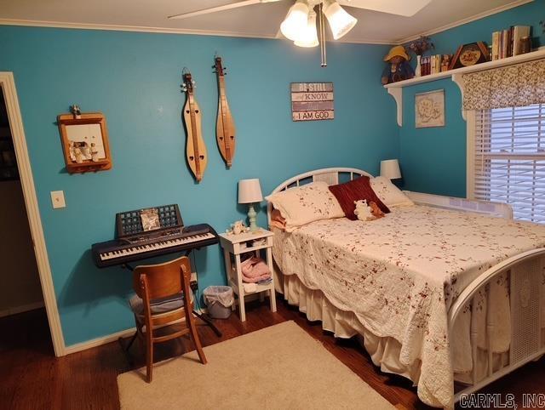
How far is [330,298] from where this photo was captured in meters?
2.55

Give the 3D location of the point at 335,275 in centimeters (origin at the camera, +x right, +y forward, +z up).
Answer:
(44, 250, -48)

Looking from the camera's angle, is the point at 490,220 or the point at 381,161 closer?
the point at 490,220

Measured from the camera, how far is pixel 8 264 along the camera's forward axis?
3557mm

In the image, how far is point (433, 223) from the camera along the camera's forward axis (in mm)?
2766

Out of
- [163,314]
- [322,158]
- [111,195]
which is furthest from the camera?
[322,158]

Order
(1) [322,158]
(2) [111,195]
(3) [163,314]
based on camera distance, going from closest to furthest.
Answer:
1. (3) [163,314]
2. (2) [111,195]
3. (1) [322,158]

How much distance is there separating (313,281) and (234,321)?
80 cm

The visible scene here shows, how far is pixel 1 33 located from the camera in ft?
7.85

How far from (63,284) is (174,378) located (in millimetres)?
1145

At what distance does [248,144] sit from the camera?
3285 mm

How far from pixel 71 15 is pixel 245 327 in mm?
2554

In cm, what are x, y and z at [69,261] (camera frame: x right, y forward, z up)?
(-153, 272, -43)

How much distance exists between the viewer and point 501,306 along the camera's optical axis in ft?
6.24

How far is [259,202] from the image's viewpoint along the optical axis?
333 centimetres

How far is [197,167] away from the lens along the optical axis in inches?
120

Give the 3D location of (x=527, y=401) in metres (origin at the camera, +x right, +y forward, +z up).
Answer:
(1.35, 1.92, -1.04)

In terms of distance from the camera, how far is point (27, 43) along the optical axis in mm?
2465

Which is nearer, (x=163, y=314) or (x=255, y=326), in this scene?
(x=163, y=314)

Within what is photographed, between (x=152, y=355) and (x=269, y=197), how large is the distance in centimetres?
156

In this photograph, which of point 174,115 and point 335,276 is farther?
point 174,115

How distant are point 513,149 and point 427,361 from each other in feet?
7.14

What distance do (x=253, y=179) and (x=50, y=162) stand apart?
153 centimetres
